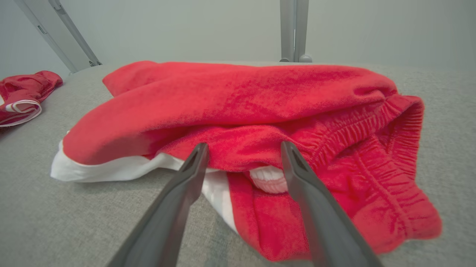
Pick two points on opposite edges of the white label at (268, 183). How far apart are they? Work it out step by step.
Real span ≈ 1.9 cm
Opposite edges: (265, 166), (271, 193)
Span in pixels = √((271 − 265)² + (193 − 166)²) = 28 px
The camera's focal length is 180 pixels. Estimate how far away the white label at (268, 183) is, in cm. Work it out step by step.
Depth = focal length × real span ÷ span in pixels = 180 × 1.9 ÷ 28 = 12.2 cm
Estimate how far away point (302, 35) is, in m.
0.507
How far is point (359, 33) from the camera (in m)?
0.445
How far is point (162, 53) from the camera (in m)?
0.712
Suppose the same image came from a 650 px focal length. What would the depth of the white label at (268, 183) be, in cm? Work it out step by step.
Depth = focal length × real span ÷ span in pixels = 650 × 1.9 ÷ 28 = 44.1 cm
